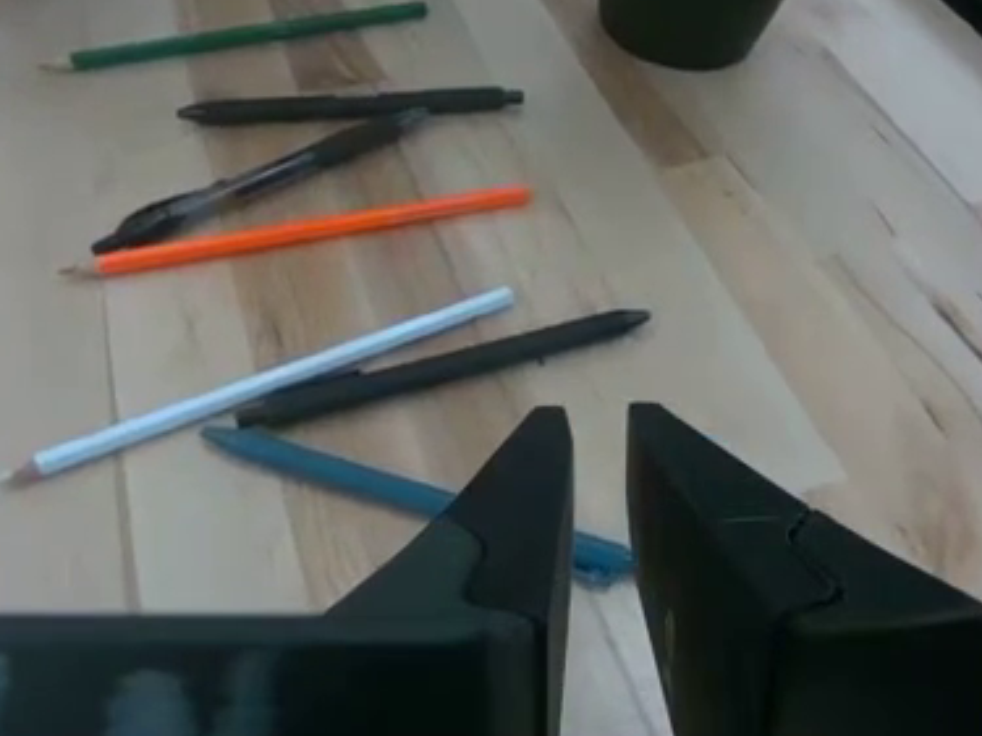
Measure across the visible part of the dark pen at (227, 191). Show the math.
Physical span ≈ 14.1 cm
Edge pixels: (92, 249), (420, 110)
Span in pixels = √((420 − 92)² + (249 − 110)²) = 356 px
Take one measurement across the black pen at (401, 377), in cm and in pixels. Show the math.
Physical span ≈ 14.5 cm
Edge pixels: (238, 419), (647, 315)
Span in pixels = √((647 − 238)² + (419 − 315)²) = 422 px
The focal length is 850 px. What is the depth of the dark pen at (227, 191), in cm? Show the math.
Depth = focal length × physical span ÷ span in pixels = 850 × 14.1 ÷ 356 = 33.7 cm
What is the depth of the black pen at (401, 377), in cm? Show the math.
Depth = focal length × physical span ÷ span in pixels = 850 × 14.5 ÷ 422 = 29.2 cm
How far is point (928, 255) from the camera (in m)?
0.352
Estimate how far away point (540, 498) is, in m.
0.077
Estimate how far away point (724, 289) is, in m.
0.330
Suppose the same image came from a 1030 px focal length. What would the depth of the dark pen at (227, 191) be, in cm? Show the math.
Depth = focal length × physical span ÷ span in pixels = 1030 × 14.1 ÷ 356 = 40.8 cm
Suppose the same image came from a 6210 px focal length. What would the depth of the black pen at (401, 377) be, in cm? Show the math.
Depth = focal length × physical span ÷ span in pixels = 6210 × 14.5 ÷ 422 = 213.4 cm
